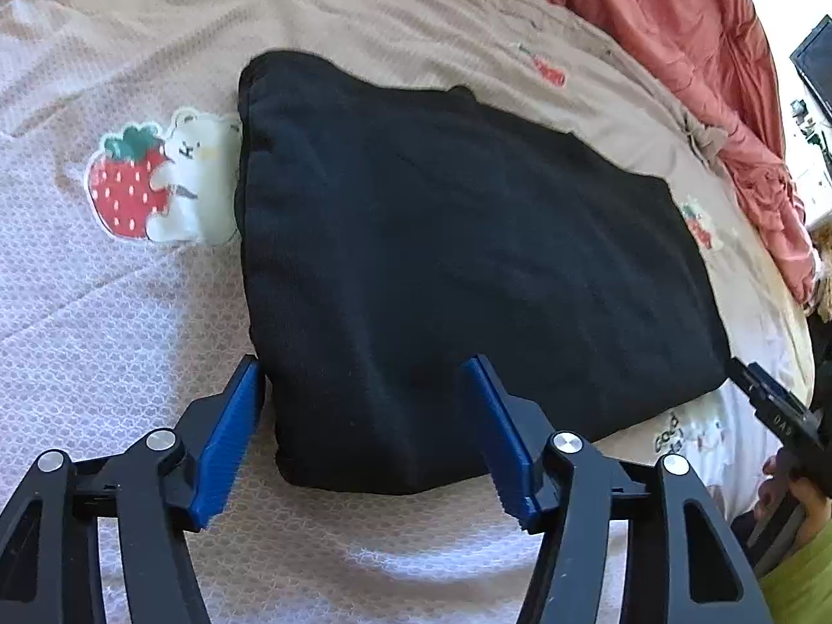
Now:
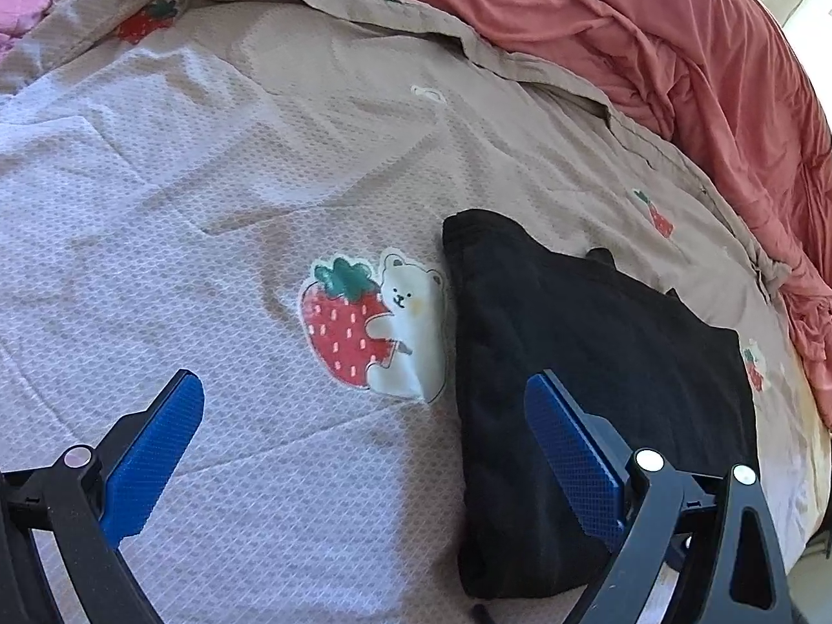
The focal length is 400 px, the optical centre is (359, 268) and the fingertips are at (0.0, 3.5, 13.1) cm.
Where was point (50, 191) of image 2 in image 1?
out of view
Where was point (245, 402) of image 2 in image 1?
[31, 273]
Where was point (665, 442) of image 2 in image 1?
[573, 284]
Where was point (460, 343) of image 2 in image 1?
[241, 168]
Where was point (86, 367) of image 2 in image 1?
out of view
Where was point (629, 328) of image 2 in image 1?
[499, 156]
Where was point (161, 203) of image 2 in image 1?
out of view
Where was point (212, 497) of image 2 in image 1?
[0, 371]
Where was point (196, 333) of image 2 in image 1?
out of view
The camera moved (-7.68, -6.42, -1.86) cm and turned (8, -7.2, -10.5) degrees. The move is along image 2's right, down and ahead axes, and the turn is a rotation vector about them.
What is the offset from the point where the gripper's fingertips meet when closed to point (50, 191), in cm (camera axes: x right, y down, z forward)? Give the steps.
In image 1: out of view, so can't triangulate
Depth ≈ 17.4 cm
Right of the camera ≈ -17.7 cm
Down from the camera ≈ -4.4 cm
From the fingertips = (right, down, depth) − fingertips = (-17.7, -4.4, 17.4) − (0.0, 3.5, 13.1) = (-17.7, -7.9, 4.3) cm
Would the fingertips close on that exact spot? no
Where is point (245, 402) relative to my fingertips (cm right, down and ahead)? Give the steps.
In image 1: (31, 273)
Lens distortion: too large to triangulate
Depth ≈ 16.9 cm
Right of the camera ≈ -5.2 cm
Down from the camera ≈ 6.1 cm
From the fingertips = (right, down, depth) − fingertips = (-5.2, 6.1, 16.9) − (0.0, 3.5, 13.1) = (-5.2, 2.6, 3.8) cm
Would the fingertips close on that exact spot? no
